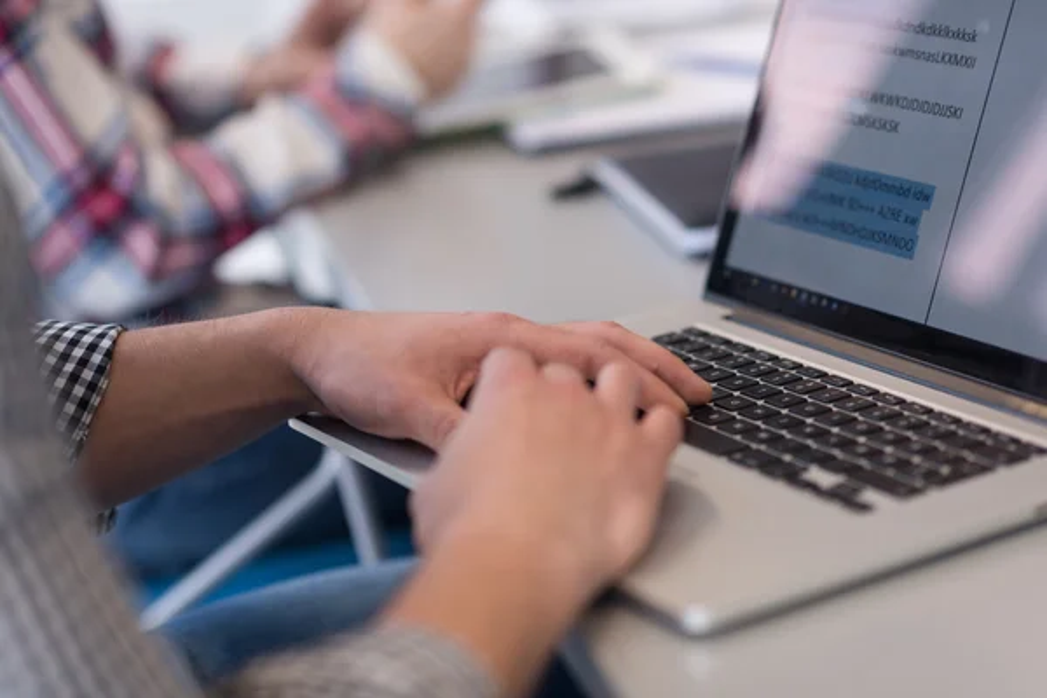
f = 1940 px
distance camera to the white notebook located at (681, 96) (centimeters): 155.6
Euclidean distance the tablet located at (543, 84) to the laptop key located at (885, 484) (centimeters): 78.8
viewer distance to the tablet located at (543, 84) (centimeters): 155.2
